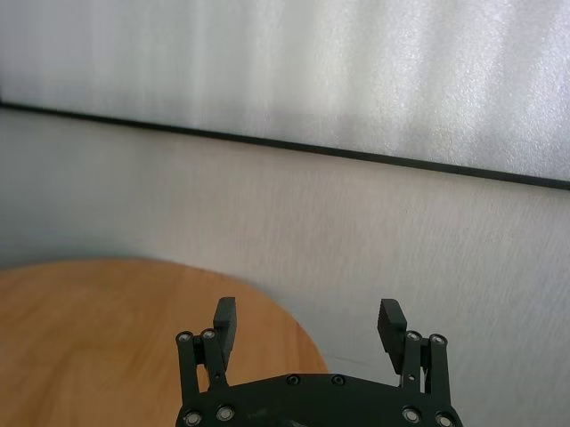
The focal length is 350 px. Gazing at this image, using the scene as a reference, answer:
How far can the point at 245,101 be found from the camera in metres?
0.52

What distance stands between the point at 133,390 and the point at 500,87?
553 millimetres

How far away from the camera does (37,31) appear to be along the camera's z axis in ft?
1.85

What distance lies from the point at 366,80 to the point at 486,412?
22.54 inches

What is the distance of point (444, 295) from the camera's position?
1.793 feet

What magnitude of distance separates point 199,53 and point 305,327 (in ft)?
1.57

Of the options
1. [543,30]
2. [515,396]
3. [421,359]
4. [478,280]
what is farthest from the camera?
[515,396]

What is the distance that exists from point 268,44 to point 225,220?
28.4cm

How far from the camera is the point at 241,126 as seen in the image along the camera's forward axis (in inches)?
20.81

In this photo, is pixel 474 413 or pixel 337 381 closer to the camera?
pixel 337 381

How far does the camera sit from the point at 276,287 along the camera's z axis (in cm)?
61.4

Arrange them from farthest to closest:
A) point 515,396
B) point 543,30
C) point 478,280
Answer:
1. point 515,396
2. point 478,280
3. point 543,30

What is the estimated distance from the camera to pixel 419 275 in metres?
0.55

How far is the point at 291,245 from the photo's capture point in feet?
1.92

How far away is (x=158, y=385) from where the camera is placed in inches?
14.68

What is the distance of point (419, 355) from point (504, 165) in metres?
0.42

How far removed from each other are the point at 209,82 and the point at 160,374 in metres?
0.40

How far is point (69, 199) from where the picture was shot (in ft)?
2.20

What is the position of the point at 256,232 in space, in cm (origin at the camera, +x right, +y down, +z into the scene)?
(-4.7, 2.9, 59.5)

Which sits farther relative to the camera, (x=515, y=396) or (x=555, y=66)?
(x=515, y=396)

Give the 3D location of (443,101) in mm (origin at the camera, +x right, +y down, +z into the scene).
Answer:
(207, -148, 454)

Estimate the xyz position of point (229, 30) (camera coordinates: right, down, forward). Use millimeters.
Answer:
(-79, -262, 495)
